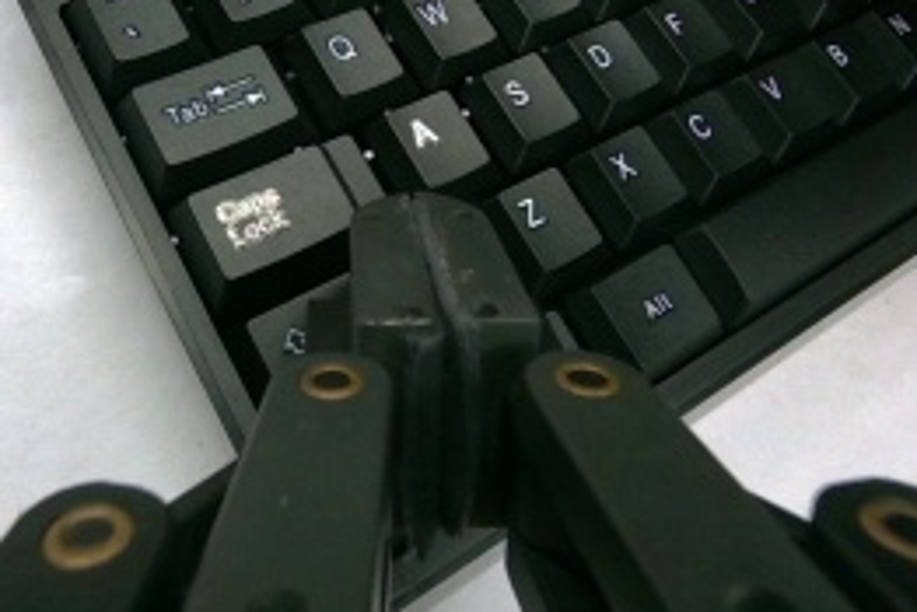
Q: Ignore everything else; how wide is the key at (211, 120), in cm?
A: 1.7 centimeters.
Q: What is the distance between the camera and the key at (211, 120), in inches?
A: 4.5 inches.
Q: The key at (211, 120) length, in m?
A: 0.025 meters.
